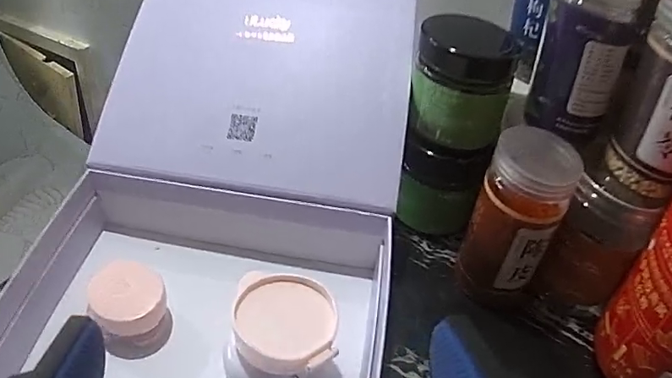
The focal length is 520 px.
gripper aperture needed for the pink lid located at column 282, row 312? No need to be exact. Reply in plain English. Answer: The width across the pink lid located at column 282, row 312 works out to 0.06 metres.
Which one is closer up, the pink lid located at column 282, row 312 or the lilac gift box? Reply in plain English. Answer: Of the lilac gift box and the pink lid located at column 282, row 312, the one nearer the lens is the pink lid.
